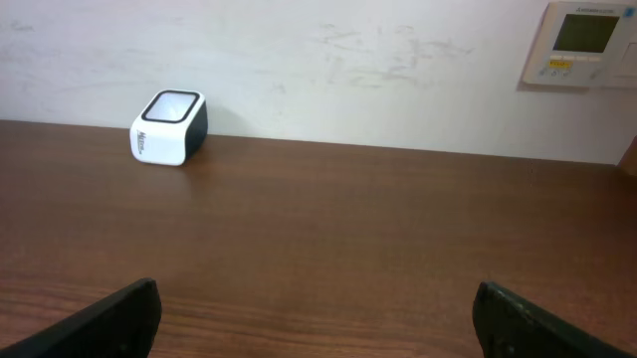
Question: Not the length, the width: how wide is the scanner? A rough figure will do. Say it as you would aloud.
Answer: five inches

Question: Estimate the distance that separates the scanner at (170, 126) and the wall thermostat panel at (583, 45). A rough figure will do. Say it as you would aloud.
Answer: twenty-six inches

